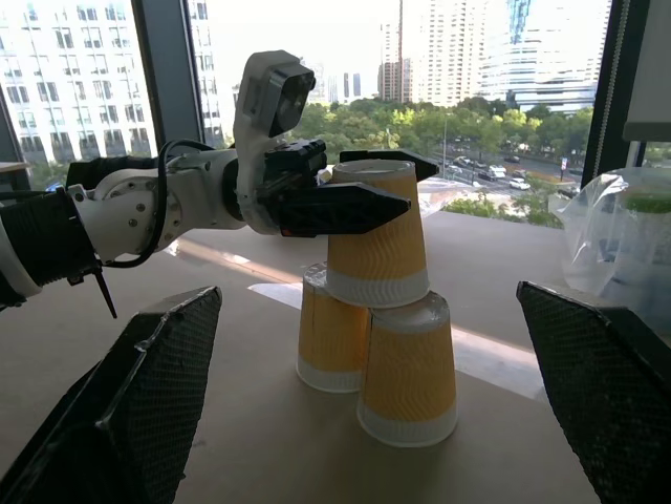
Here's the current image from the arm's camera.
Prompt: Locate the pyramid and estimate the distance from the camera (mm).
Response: (380, 236), 250 mm

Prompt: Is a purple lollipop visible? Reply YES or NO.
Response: NO.

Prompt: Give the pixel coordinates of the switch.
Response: No switch visible.

